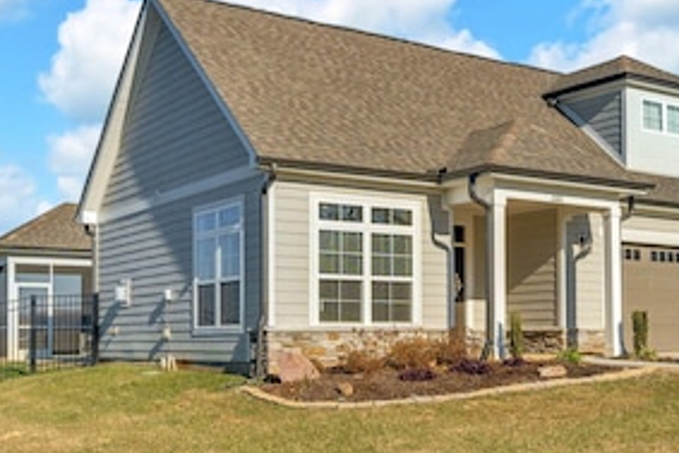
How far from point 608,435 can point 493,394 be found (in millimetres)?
2790

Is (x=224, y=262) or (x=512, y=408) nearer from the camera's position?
(x=512, y=408)

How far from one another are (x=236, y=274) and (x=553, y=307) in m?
5.86

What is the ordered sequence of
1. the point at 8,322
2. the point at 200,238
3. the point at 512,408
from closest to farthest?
the point at 512,408 → the point at 200,238 → the point at 8,322

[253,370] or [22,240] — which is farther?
[22,240]

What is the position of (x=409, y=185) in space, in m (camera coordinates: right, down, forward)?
(1.15, -0.66, 15.75)

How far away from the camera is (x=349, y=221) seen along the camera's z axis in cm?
1540

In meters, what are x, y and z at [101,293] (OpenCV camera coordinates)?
(-4.82, 1.42, 20.73)

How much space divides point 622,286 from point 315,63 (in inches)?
285

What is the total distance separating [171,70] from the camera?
18341 millimetres

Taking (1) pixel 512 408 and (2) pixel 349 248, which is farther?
(2) pixel 349 248

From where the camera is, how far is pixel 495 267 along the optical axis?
15.1 m

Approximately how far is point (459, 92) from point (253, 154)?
6.22 metres

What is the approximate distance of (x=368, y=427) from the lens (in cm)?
1028

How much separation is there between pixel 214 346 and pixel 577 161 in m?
6.90

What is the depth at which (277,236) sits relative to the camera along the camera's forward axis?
581 inches

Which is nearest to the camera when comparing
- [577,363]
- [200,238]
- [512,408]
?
[512,408]

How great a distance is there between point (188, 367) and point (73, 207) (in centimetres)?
1423

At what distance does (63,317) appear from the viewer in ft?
84.5

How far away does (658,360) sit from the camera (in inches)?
606

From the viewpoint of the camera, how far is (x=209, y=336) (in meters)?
16.5

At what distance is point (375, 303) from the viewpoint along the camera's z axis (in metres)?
15.5

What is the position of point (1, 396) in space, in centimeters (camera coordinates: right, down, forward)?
(-518, 267, 1569)
